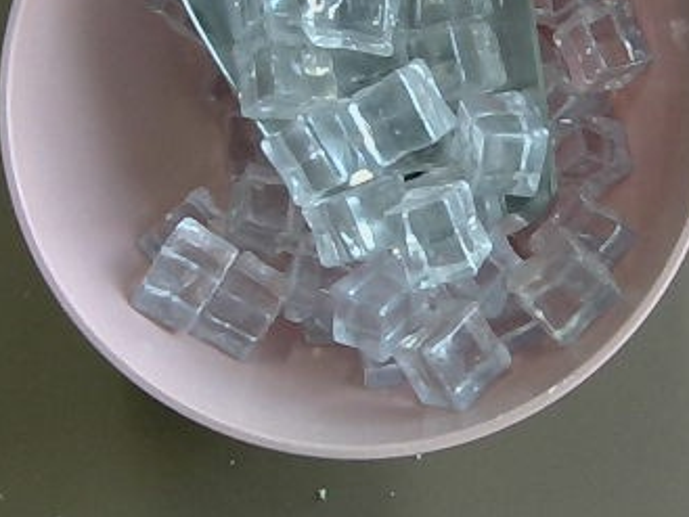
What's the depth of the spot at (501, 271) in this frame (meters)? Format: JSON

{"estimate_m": 0.277}

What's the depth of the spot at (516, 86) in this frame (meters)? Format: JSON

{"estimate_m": 0.269}

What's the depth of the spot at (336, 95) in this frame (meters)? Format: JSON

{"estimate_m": 0.272}

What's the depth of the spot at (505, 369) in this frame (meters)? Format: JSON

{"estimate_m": 0.280}

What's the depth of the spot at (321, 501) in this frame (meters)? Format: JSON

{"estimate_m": 0.363}

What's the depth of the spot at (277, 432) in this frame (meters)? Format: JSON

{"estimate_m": 0.272}

